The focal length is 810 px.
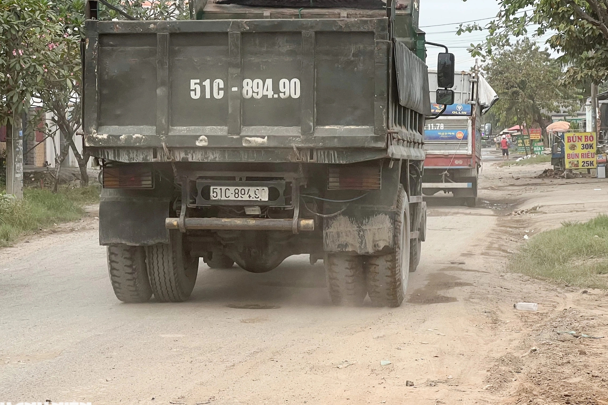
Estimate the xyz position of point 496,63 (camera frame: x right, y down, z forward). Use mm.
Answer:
(12376, -8908, 51730)

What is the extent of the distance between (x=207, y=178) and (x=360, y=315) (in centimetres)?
171

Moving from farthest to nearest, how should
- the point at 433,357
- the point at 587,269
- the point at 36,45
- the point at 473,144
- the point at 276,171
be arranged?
the point at 473,144, the point at 36,45, the point at 587,269, the point at 276,171, the point at 433,357

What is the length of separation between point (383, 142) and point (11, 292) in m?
4.25

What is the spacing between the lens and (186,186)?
21.8 feet

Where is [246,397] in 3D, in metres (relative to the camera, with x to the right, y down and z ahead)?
(-0.31, 1.07, 4.43)

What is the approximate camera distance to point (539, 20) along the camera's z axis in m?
15.7

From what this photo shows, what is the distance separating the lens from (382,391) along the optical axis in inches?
180

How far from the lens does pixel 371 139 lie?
6.11 m

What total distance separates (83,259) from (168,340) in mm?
4968

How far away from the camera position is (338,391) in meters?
4.55

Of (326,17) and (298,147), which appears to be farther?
(326,17)

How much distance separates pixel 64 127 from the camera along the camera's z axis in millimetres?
19469

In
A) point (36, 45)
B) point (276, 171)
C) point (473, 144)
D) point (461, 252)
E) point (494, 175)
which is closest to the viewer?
point (276, 171)

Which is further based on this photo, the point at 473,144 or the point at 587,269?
the point at 473,144

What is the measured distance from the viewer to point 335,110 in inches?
245

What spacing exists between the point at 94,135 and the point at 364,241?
2308 mm

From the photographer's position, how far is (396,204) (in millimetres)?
6909

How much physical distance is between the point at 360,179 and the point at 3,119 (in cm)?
967

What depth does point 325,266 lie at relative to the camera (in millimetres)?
6922

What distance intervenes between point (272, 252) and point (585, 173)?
2421 cm

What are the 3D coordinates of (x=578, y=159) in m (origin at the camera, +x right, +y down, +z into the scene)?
(9.22, -1.45, 27.06)
